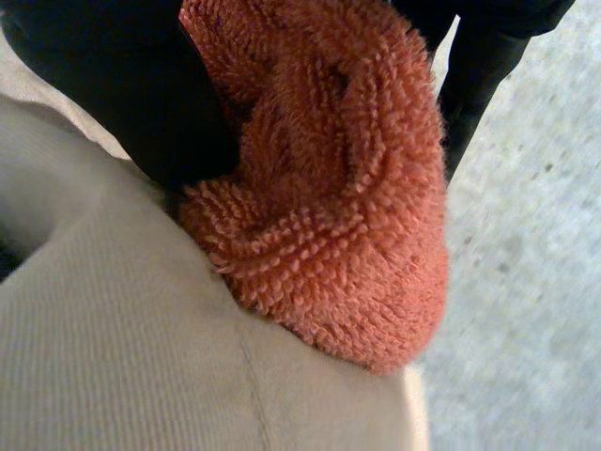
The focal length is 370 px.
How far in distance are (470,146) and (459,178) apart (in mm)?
47

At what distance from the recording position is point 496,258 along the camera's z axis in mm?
463

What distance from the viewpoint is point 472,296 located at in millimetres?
461

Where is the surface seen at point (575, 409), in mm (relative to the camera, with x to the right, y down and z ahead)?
(323, 217, 427)

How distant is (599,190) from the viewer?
1.496ft

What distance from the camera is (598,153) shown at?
0.462 meters

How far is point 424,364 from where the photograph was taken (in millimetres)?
459

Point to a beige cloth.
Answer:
(113, 356)

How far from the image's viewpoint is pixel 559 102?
478 millimetres

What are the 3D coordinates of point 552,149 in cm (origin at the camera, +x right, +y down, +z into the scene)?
(32.8, -9.3, 47.1)

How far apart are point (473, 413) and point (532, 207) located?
0.872ft

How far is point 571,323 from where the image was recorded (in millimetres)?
440

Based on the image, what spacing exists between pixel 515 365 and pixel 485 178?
0.767 ft

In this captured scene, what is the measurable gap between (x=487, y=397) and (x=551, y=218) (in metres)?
0.235

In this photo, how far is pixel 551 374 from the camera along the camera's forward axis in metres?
0.436
